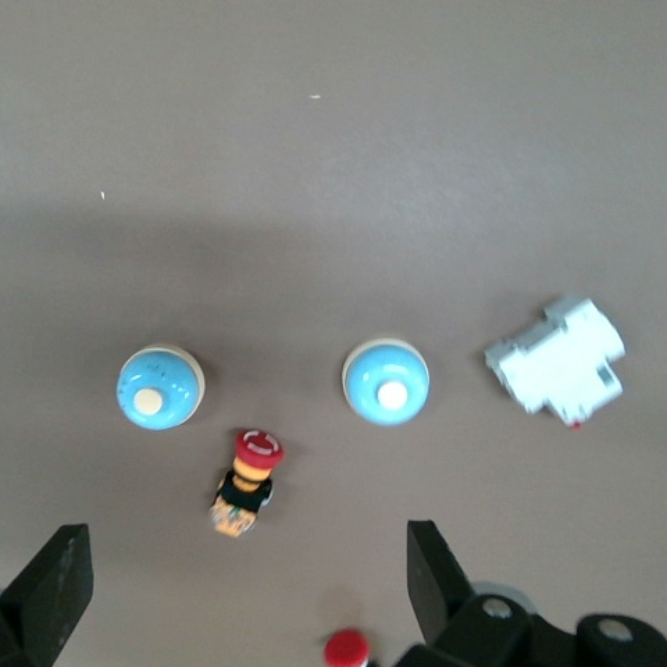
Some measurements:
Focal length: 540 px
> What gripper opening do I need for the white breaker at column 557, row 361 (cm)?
8.1
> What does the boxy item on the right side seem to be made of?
Mostly plastic
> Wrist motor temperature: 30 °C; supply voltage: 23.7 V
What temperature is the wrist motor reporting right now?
30 °C
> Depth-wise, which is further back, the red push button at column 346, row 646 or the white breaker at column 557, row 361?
red push button
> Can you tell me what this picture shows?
A greyish-brown surface holds two round blue objects with white centres, a red-topped push button, a white boxy device that looks like a circuit breaker, and another red round-topped item, with black gripper parts at the bottom edge.
